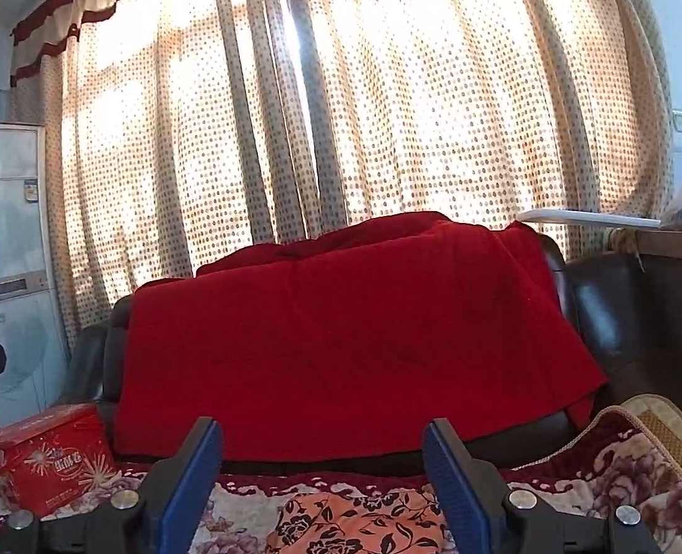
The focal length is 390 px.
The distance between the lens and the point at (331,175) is 1126 mm.
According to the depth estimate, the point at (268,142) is 1155 mm from the camera.
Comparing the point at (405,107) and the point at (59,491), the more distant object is the point at (405,107).
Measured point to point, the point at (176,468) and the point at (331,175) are 1100 mm apart.
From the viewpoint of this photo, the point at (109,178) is 1267 mm away.
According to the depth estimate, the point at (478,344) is 778 mm from the camera.
